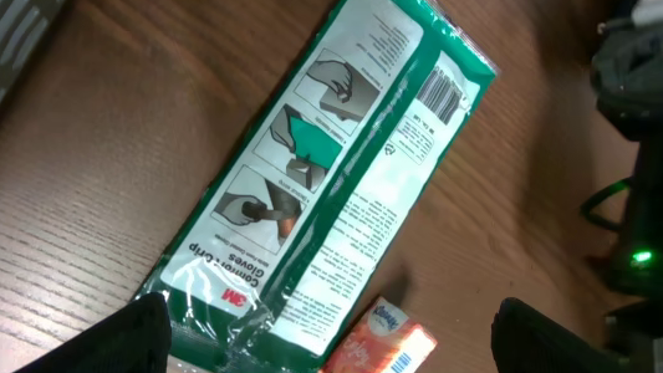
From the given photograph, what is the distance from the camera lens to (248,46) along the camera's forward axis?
0.26 metres

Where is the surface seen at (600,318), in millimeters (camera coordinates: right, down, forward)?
(283, 140, 424)

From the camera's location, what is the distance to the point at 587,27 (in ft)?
1.23

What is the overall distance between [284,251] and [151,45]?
15.3cm

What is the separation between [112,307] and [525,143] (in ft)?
1.14

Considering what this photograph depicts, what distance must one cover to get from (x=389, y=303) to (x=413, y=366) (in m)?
0.04

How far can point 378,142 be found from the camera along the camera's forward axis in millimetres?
290

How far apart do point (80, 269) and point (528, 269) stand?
36.1 cm

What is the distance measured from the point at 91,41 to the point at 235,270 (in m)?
0.16

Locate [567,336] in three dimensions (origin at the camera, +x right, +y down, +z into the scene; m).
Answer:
(0.043, 0.027, 0.073)

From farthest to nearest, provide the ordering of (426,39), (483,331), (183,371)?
(483,331)
(426,39)
(183,371)

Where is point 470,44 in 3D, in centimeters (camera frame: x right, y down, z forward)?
(11.1, -11.4, 31.8)

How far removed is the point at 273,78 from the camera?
0.27 m

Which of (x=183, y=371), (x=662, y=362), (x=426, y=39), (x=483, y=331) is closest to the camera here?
(x=662, y=362)

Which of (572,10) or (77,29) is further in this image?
(572,10)

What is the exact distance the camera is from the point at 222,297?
0.26m

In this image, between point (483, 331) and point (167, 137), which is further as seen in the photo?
point (483, 331)

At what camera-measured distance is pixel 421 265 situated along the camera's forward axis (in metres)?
0.33

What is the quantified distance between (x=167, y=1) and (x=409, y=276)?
0.26 m

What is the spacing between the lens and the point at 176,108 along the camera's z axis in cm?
25.0

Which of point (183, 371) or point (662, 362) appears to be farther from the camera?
point (183, 371)

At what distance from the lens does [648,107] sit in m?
0.23

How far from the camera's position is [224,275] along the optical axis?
0.26m
